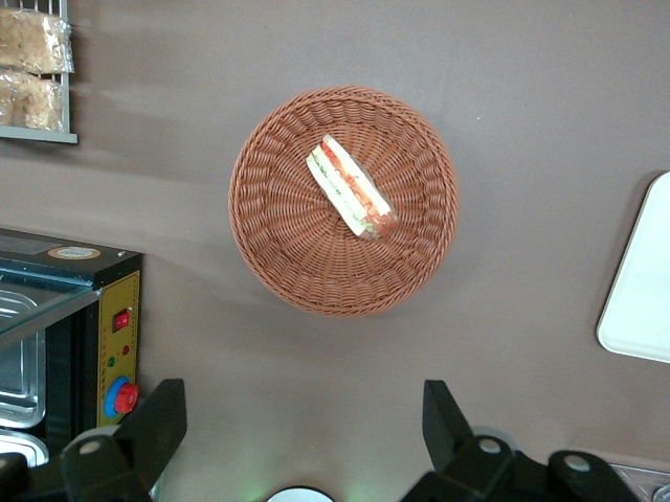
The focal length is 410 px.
Guess how far the point at <267, 457> is from the lens. Use cm. 67.5
I'm trying to tell which is farther from the camera, the point at <518, 408> or the point at <557, 132>. point at <518, 408>
Is the point at <343, 59> less than 20 cm out from the lens? (Y/N) N.
In terms of distance from the camera, by what margin does the point at <541, 433> exceed the point at <451, 101>? Use cm. 9.9
